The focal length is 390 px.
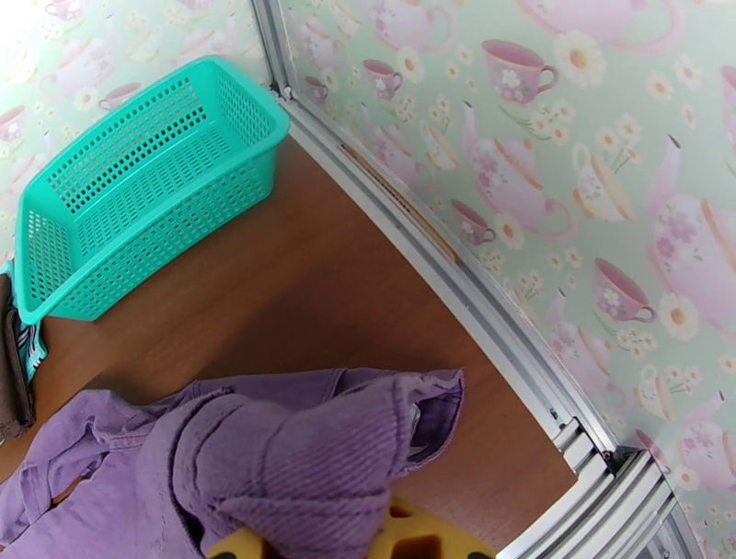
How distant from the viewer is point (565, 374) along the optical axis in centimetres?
36.8

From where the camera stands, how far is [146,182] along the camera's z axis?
1.498ft

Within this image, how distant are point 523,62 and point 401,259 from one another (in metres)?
0.229

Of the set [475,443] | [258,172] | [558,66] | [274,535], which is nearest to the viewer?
[274,535]

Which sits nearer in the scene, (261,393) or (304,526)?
(304,526)

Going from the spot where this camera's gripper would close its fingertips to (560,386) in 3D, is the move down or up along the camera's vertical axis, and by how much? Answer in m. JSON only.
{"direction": "down", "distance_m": 0.035}

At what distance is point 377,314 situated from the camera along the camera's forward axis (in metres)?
0.367

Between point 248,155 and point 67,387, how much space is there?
34.4 centimetres

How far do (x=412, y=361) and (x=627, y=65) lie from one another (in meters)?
0.298

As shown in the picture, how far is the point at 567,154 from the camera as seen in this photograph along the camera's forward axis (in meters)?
0.236

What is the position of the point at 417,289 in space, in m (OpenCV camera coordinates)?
(0.054, -0.015, 0.375)

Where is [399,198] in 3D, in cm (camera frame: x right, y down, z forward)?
(4.7, -13.4, 47.2)

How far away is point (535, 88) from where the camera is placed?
221 millimetres

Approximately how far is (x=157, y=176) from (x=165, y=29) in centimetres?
22.3

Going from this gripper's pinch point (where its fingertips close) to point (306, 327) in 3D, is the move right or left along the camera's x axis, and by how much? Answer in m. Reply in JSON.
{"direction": "left", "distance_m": 0.054}

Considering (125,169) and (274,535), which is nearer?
(274,535)

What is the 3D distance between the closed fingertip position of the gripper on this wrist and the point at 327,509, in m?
0.019

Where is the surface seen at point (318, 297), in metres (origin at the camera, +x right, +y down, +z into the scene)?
(-0.042, -0.007, 0.377)

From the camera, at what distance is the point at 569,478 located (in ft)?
0.957

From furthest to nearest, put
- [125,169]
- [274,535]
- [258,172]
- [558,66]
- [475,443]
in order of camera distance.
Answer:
[125,169]
[258,172]
[475,443]
[558,66]
[274,535]

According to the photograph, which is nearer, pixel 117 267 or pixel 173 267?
pixel 117 267

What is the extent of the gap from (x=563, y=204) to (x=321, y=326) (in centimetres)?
24.2

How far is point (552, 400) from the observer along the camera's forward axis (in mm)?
342

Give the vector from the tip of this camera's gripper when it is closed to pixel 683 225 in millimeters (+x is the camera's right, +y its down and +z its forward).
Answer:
(200, -99, 81)

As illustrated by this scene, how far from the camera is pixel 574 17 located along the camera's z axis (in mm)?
151

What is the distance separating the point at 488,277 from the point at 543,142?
196 millimetres

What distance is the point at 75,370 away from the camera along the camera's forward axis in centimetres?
35.9
